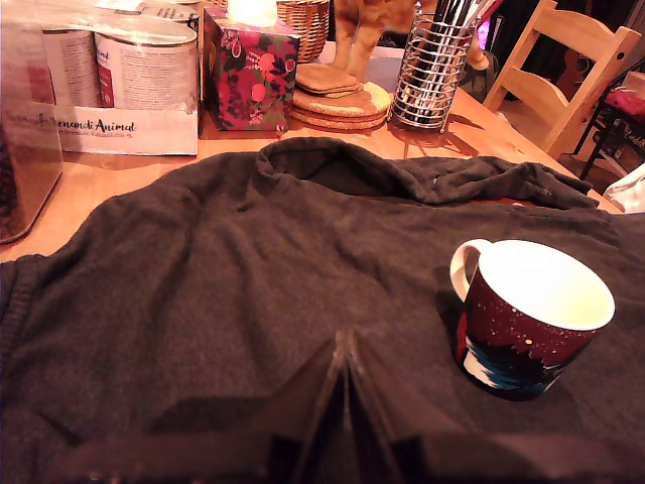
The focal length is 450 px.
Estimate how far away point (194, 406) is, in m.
0.262
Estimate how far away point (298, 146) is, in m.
0.460
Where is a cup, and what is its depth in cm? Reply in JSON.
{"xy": [529, 315], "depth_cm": 25.9}
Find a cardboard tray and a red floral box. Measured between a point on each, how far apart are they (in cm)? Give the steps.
Cardboard tray: at (121, 133), depth ≈ 47.8 cm
Red floral box: at (252, 78), depth ≈ 54.1 cm
Difference in the image plane ≈ 15.1 cm
Depth difference = 54.1 - 47.8 = 6.3 cm
Straight-line distance = √(difference in the image plane² + depth difference²) = √(15.1² + 6.3²) = 16.4 cm
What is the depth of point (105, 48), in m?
0.423
